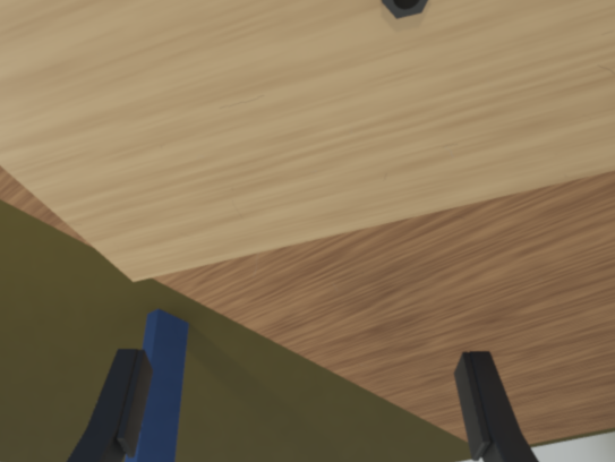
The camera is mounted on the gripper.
Query: Who's farther from the camera here, the nut at (x=409, y=1) or point (x=146, y=263)? Tell me briefly.
Result: point (x=146, y=263)
Query: From the nut at (x=409, y=1), how far is point (x=571, y=138)? Roughly is fine. Tell me briefly.
Result: 0.14 m
Query: From where this photo was taken, how far away is point (x=197, y=177)? Roughly is fine. Answer in a sentence.
Result: It's 0.33 m away.
